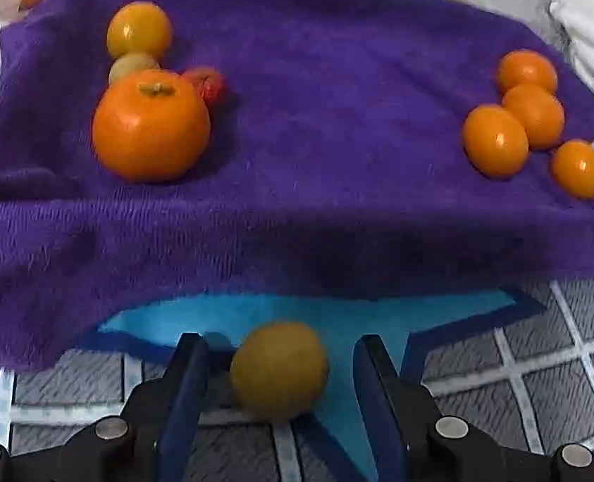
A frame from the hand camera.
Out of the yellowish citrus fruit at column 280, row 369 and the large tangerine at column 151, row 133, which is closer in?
Should be the yellowish citrus fruit.
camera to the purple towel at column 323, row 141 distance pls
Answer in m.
Depth: 0.185 meters.
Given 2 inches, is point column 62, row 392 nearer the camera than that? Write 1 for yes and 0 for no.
0
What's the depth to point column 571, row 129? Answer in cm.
Depth: 22.6 centimeters.
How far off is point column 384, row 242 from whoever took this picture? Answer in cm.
12.4 centimeters, roughly.
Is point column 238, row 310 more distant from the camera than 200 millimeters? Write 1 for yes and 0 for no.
0
